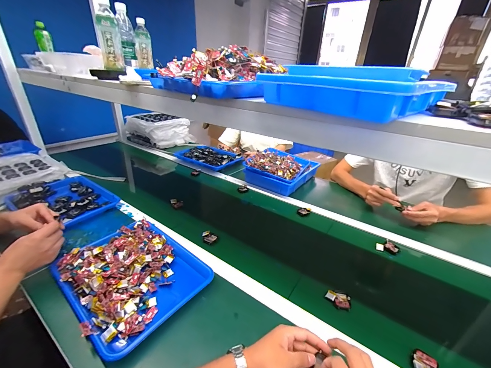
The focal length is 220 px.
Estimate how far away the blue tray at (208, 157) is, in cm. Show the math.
Edge pixels: (174, 154), (242, 160)
True span: about 38.7 cm
Span in pixels = sqrt((242 - 174)^2 + (160 - 154)^2) = 68 px
Distance = focal length * true span / span in pixels = 220 * 38.7 / 68 = 125.2 cm
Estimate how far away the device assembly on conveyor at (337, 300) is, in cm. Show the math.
Edge pixels: (324, 296), (350, 303)
True span: about 6.3 cm
Span in pixels = sqrt((350 - 324)^2 + (303 - 296)^2) = 27 px
Distance = focal length * true span / span in pixels = 220 * 6.3 / 27 = 51.3 cm
